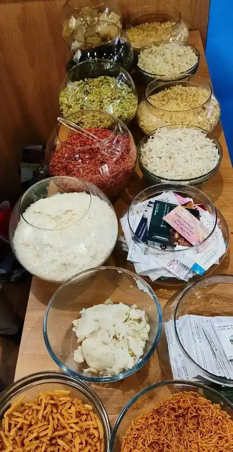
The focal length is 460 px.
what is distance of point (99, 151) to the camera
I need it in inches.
37.2 inches.

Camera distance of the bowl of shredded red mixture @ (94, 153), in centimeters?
94.4 centimeters.

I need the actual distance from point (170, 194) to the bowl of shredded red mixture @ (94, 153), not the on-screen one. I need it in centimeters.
17.7 centimeters.

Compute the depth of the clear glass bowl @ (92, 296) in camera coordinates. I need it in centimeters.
86.9 centimeters.

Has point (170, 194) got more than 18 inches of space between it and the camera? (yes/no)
Yes.

